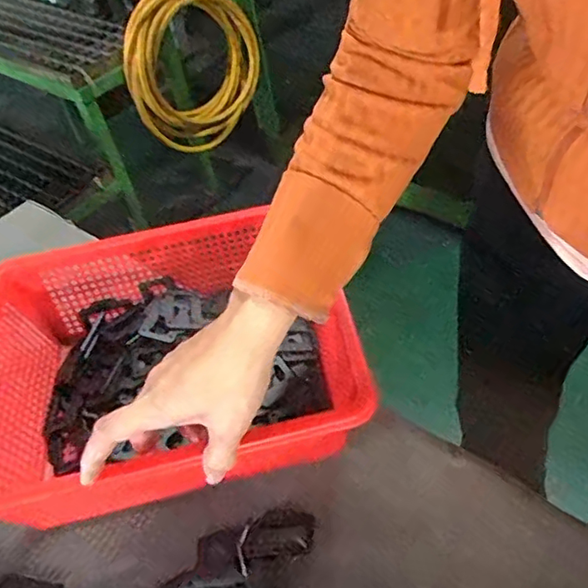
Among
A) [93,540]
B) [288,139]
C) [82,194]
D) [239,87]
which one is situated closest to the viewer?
[93,540]

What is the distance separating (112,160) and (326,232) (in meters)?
1.178

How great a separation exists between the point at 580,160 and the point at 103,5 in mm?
2300

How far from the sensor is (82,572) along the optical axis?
45.0 cm

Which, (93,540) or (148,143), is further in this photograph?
(148,143)

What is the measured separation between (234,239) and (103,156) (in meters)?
0.952

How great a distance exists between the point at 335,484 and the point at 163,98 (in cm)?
118.4

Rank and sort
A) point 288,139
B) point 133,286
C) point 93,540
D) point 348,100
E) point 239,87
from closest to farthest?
point 348,100 → point 93,540 → point 133,286 → point 239,87 → point 288,139

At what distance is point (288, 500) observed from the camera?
45.5 centimetres

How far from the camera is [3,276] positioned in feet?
1.732

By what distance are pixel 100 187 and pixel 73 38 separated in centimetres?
35.1

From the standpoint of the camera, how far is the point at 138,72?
1.293 metres

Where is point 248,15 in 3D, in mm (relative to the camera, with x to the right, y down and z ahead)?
(-118, -733, 1459)

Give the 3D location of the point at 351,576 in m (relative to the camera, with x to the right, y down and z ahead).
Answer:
(0.042, 0.200, 0.417)

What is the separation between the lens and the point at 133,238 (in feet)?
1.768

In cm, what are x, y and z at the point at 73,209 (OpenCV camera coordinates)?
(-51.5, -20.1, 136.3)

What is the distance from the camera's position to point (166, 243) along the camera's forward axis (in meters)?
0.545

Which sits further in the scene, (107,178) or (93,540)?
(107,178)

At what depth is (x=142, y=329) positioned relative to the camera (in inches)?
21.28

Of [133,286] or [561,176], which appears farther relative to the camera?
[133,286]

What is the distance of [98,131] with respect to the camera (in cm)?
133.2

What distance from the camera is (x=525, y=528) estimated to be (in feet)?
1.395

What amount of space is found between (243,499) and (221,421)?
0.480ft
